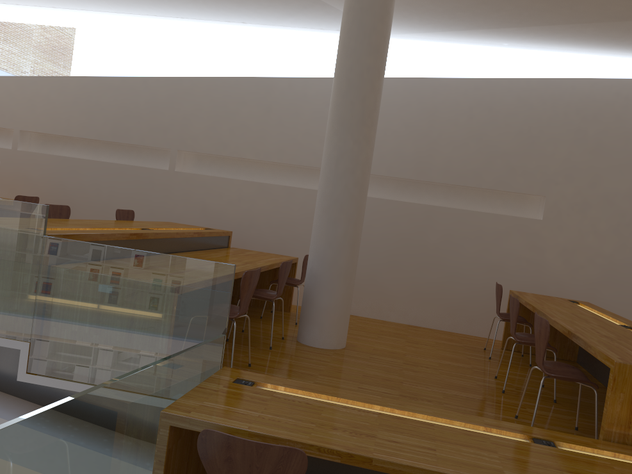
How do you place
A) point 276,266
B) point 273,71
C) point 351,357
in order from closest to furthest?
point 351,357
point 276,266
point 273,71

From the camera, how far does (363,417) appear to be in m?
2.53

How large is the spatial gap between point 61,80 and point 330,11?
3.60 meters

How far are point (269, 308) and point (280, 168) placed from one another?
1.77 m

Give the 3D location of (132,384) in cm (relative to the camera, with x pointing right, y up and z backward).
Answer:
(-70, -57, -217)

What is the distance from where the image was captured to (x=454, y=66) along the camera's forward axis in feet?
21.2

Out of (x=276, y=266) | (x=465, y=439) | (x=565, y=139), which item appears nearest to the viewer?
(x=465, y=439)

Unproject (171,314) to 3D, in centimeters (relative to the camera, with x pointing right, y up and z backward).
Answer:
(-78, -41, -305)

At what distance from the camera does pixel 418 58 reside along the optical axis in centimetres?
653

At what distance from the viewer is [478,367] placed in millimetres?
4850

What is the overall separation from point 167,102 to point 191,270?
449 cm

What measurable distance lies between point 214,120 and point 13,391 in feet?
13.8

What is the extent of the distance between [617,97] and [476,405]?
4.07 meters

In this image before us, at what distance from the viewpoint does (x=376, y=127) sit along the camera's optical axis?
479 centimetres

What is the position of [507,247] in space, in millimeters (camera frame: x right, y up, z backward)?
(2111, -117, -6274)

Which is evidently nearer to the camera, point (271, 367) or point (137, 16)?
point (271, 367)

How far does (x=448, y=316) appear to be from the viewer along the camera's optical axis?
6397 mm

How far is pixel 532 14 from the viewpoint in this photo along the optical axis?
5291mm

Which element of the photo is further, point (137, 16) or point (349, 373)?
point (137, 16)

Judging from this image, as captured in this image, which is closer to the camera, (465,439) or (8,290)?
(465,439)

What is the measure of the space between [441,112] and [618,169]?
77.3 inches

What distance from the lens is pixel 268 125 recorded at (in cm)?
674

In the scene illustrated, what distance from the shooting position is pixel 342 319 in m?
4.78
